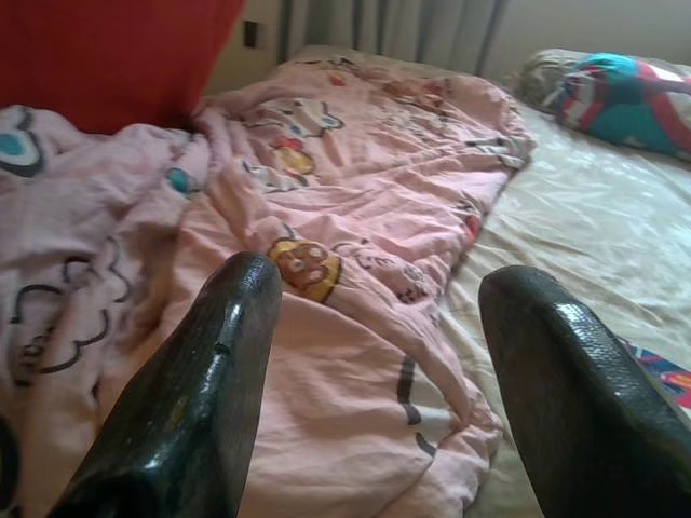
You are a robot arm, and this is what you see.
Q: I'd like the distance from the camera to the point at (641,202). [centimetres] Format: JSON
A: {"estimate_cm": 86.5}
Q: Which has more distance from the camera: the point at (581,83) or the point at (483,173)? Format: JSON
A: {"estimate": "point at (581,83)"}
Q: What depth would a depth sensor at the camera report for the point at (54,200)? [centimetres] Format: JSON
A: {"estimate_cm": 37.0}
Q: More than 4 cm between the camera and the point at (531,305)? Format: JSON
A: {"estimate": true}
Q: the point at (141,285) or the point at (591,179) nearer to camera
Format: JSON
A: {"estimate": "point at (141,285)"}
